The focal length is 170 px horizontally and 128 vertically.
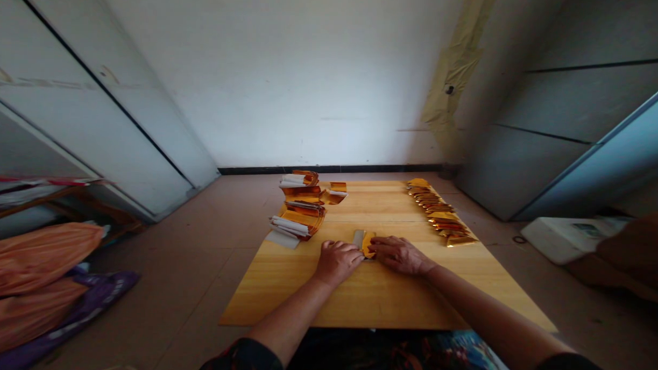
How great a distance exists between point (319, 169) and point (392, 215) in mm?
1450

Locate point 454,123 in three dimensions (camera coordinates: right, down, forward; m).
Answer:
(1.068, -0.696, 1.341)

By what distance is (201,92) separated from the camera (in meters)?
1.30

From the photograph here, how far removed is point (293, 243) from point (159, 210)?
1544 mm

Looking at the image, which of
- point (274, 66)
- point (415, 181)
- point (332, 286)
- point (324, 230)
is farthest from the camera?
point (274, 66)

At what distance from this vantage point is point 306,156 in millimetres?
1711

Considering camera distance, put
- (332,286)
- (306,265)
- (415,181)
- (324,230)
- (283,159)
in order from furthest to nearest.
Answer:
1. (283,159)
2. (415,181)
3. (324,230)
4. (306,265)
5. (332,286)

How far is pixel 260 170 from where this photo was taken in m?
1.94

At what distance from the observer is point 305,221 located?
1.732 ft

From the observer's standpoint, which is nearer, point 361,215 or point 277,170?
point 361,215

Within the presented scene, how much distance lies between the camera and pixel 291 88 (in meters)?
1.31

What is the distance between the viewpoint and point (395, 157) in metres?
1.76

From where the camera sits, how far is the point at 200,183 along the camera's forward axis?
1718mm

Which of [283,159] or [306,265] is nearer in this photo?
[306,265]

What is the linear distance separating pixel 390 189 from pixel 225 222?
3.887 feet

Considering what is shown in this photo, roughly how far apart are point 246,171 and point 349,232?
1.83 metres

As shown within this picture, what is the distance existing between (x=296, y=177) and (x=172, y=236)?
1152 mm

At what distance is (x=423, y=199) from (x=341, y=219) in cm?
32.8

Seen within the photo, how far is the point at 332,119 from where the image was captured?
146.5 centimetres

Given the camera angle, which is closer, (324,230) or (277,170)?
(324,230)

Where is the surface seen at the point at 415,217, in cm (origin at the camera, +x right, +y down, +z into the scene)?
(28.0, 14.1, 53.0)

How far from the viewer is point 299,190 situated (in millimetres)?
727

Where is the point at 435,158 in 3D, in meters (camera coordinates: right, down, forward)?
(1.144, -0.386, 1.726)
